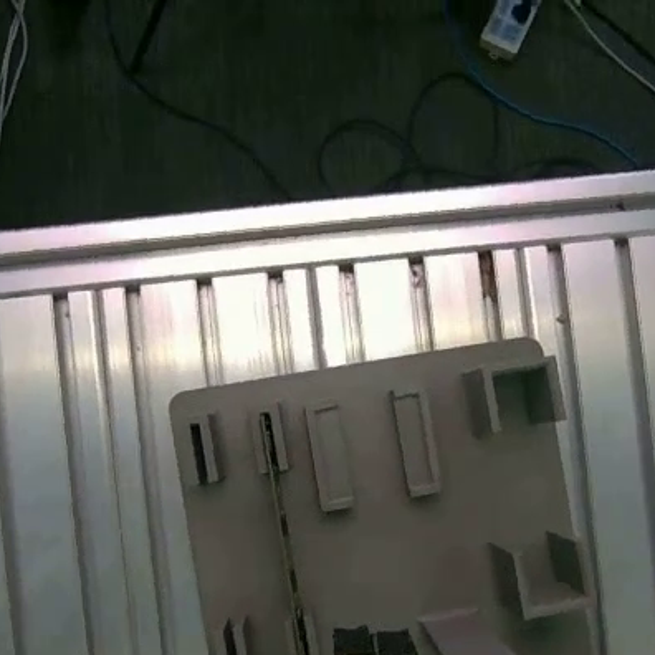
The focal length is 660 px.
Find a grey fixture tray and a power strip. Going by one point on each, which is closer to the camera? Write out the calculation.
Grey fixture tray: pixel (415, 463), depth ≈ 34.7 cm
Power strip: pixel (510, 37), depth ≈ 119.7 cm
Compare the depths: 34.7 < 119.7
Closer to the camera: grey fixture tray
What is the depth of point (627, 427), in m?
0.37
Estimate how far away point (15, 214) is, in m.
1.19
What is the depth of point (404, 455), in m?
0.35
